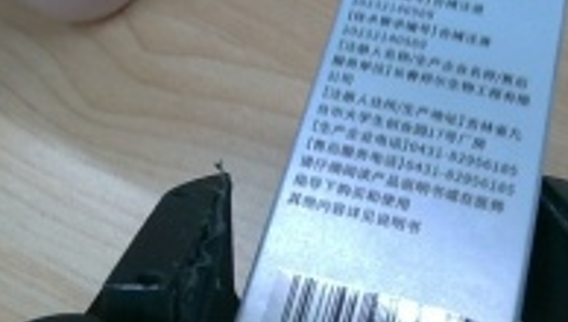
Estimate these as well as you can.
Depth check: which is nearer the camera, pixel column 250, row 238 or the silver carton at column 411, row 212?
silver carton at column 411, row 212
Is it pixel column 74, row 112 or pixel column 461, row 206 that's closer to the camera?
pixel column 461, row 206
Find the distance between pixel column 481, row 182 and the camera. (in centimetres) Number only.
8.3
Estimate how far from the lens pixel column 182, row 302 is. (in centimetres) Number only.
7.2
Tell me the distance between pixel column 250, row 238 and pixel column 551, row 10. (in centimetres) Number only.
10.5
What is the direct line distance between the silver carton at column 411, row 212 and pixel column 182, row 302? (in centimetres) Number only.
3.1
